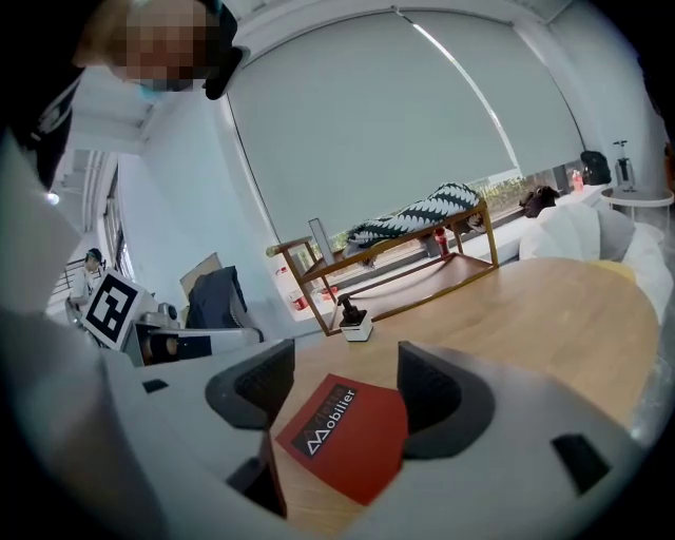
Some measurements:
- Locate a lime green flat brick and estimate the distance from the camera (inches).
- I can't see the lime green flat brick here.
